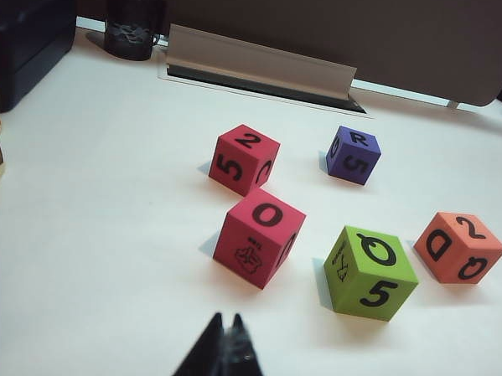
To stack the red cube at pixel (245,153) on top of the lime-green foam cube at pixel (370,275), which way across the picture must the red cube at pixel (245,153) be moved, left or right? right
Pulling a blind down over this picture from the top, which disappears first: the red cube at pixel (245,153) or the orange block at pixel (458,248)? the red cube
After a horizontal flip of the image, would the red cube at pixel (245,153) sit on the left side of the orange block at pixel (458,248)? no
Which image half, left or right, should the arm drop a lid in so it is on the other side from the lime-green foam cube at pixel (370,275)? left
